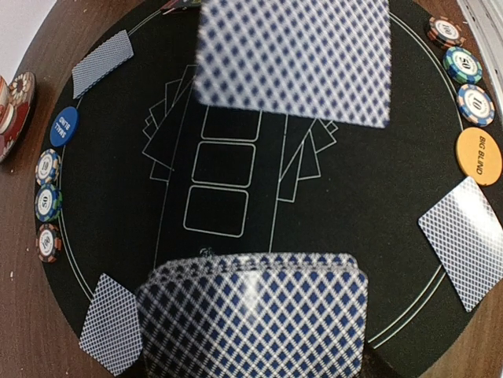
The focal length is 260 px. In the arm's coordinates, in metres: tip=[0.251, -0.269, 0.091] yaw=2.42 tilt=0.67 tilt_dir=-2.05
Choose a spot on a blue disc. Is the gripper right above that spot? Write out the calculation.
Blue disc: at (65, 124)
Going straight down, the gripper lands at: (261, 334)
Error right in the image ≈ -0.233 m
Error up in the image ≈ 0.161 m
Image right, in the arm's axes = (cos(yaw), sin(yaw)) = (cos(2.42), sin(2.42)) = (-0.751, 0.661)
Image up, in the arm's axes = (-sin(yaw), cos(yaw)) = (-0.661, -0.751)
Move = error right · image right + error up · image up = -0.233 · (-0.751, 0.661) + 0.161 · (-0.661, -0.751) = (0.069, -0.275) m
Goal = tip + move = (0.251, -0.269) + (0.069, -0.275) = (0.320, -0.544) m
Length of the move = √(0.069² + (-0.275)²) = 0.284 m
Lined up (within 0.02 m)? 0.284 ≥ 0.02, so no
